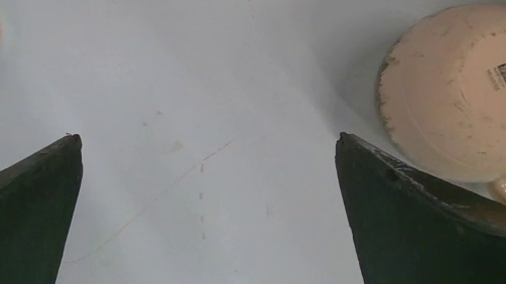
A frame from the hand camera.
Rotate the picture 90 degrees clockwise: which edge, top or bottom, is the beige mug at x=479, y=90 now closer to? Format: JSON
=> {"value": "bottom"}
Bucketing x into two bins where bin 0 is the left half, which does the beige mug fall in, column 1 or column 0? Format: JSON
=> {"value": "column 1"}
